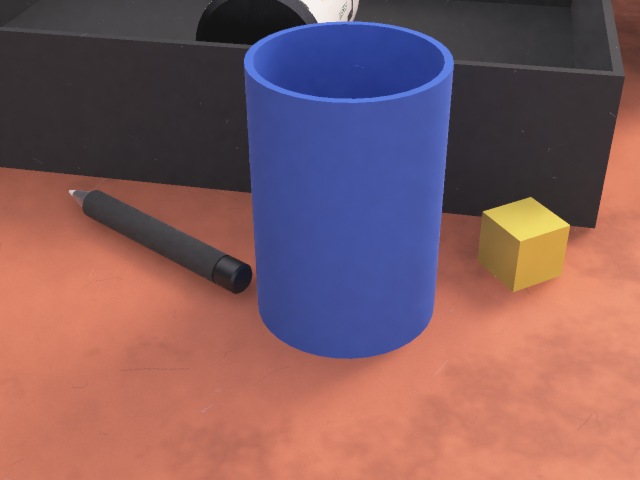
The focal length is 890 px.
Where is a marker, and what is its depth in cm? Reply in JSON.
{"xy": [166, 240], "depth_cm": 38.2}
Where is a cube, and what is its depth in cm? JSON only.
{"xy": [522, 243], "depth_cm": 35.6}
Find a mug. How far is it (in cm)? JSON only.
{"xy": [347, 183], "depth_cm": 29.3}
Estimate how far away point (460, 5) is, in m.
0.65
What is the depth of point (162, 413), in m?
0.31
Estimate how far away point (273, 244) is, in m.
0.32
